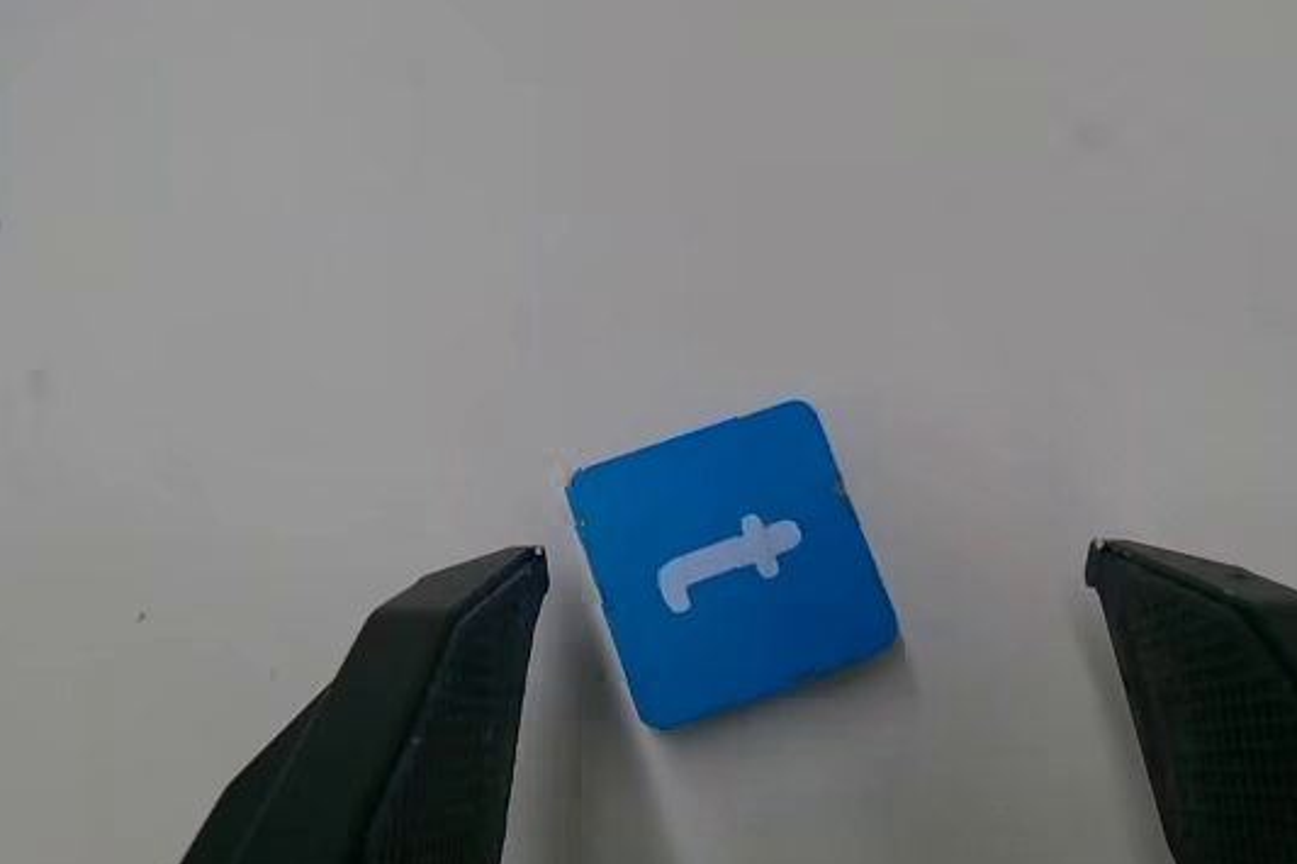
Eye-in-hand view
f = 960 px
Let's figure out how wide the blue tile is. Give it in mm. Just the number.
28
